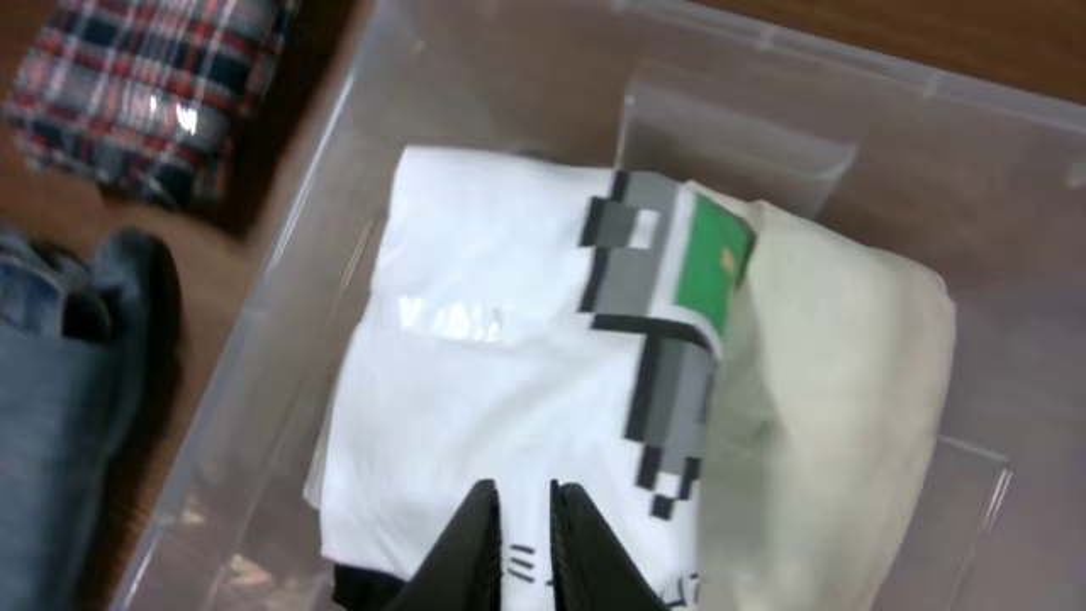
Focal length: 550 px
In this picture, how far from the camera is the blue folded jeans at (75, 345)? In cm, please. Close to 30.6 cm.
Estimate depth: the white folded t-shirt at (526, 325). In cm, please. Roughly 19.3 cm.
